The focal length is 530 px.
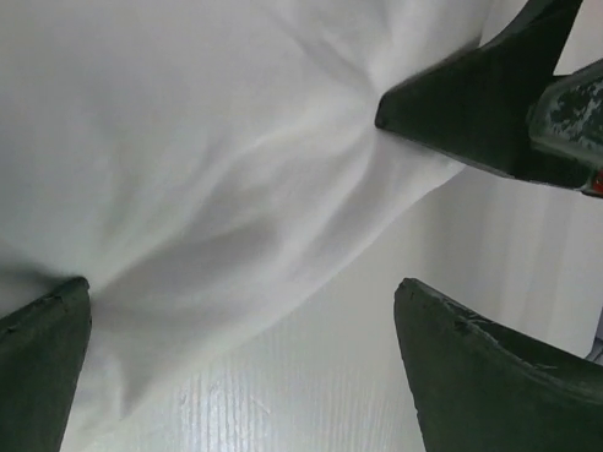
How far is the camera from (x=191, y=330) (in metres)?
0.180

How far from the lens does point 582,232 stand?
539 millimetres

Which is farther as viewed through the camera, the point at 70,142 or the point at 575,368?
the point at 70,142

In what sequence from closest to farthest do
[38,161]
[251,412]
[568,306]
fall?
[38,161] < [251,412] < [568,306]

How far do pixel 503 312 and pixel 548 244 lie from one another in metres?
0.082

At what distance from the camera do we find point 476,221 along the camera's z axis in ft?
1.137

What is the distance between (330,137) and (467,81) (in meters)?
0.073

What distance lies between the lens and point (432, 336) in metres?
0.121

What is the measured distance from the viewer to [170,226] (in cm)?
16.6

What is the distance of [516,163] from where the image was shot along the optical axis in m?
0.254

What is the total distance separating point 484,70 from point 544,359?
178 mm

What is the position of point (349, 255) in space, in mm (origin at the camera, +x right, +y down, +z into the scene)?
(21, 13, 240)

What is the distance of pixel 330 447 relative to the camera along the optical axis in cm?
28.4

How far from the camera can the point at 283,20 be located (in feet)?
0.586

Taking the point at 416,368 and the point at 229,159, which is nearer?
the point at 416,368

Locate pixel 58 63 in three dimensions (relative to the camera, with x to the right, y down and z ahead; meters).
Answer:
(-0.063, -0.042, 0.129)

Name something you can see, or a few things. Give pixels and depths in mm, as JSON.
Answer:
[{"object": "cloth", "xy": [90, 88], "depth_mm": 136}]

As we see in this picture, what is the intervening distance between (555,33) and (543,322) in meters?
0.347
